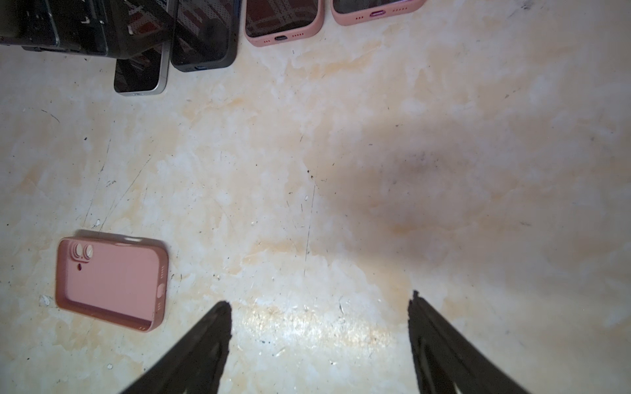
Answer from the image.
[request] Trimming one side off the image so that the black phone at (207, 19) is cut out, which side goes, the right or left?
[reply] Left
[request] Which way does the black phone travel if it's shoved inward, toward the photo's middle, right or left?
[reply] Right
